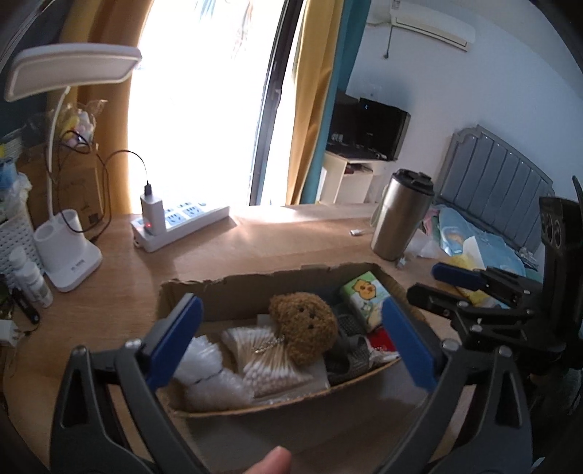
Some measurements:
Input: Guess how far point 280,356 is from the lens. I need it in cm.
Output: 18.1 centimetres
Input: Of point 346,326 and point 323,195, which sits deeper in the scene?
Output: Point 323,195
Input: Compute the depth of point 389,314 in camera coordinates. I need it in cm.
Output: 10.2 centimetres
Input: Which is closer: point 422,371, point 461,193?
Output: Point 422,371
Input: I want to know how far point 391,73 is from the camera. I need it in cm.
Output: 148.7 centimetres
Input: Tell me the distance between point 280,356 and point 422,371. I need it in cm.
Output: 14.3 centimetres
